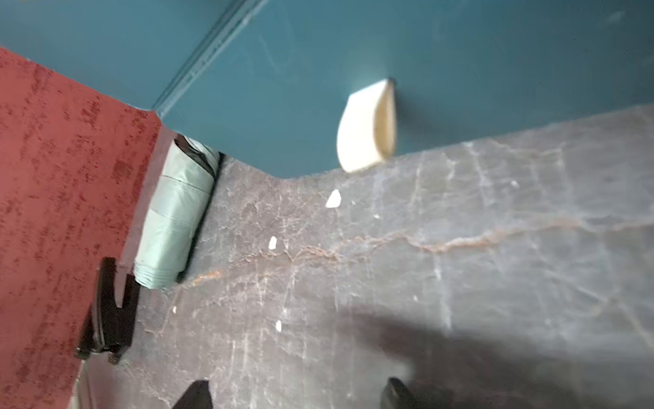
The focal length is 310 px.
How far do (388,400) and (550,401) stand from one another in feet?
0.119

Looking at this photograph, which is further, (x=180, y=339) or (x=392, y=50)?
(x=180, y=339)

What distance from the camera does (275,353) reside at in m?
0.146

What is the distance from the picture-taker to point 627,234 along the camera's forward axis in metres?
0.076

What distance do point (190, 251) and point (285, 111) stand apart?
0.667 ft

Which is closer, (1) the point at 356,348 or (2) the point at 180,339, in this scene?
(1) the point at 356,348

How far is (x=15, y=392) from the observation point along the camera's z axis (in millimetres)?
435

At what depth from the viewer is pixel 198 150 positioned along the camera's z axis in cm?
25.4

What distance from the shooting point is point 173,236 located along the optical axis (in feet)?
0.793

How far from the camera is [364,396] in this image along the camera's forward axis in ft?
0.350

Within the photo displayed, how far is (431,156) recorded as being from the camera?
117mm

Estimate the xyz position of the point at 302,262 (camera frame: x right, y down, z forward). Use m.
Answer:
(-0.013, 0.026, 0.151)

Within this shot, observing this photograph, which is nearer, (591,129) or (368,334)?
(591,129)

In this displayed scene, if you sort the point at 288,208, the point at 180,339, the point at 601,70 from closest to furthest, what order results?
the point at 601,70, the point at 288,208, the point at 180,339

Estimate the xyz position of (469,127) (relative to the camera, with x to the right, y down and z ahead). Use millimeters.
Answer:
(41, -21, 99)

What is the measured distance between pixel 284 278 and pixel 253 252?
3.8 cm

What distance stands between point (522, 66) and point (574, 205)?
34mm

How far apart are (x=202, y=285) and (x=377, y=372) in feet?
0.542

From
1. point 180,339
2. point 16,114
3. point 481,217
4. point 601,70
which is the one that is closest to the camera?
point 601,70

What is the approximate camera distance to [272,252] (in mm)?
173

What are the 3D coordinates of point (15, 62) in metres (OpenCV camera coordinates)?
(-0.507, -0.216, 0.465)

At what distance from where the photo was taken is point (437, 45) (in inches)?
2.84

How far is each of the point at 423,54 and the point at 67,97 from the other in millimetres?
662
